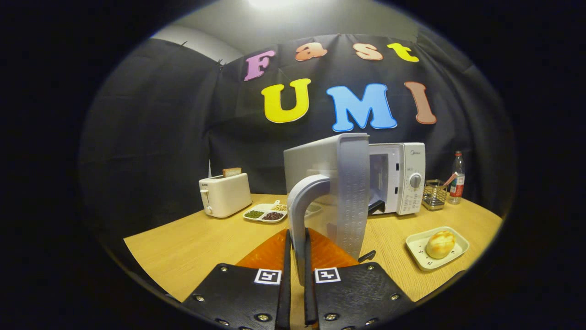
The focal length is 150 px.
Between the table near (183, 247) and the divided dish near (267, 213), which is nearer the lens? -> The table.
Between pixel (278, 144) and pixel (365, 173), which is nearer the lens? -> Pixel (365, 173).
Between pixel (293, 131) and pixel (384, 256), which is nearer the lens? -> Pixel (384, 256).
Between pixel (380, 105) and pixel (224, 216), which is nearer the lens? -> Pixel (224, 216).
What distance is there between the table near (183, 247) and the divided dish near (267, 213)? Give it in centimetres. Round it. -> About 33 cm.
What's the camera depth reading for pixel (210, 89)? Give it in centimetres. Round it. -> About 86 cm.
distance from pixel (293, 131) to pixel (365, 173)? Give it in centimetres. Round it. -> About 72 cm.
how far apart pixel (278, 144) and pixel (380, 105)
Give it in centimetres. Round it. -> About 61 cm.
